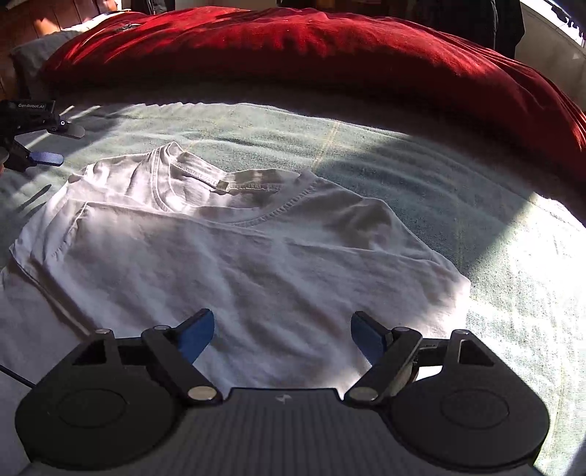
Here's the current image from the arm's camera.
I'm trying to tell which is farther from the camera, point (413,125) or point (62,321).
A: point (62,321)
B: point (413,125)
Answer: B
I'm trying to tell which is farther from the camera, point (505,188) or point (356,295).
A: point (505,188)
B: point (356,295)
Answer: A
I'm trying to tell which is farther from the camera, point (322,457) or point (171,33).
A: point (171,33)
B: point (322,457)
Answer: A
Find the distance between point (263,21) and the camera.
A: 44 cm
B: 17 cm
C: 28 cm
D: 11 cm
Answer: A
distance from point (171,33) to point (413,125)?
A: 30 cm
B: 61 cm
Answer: B
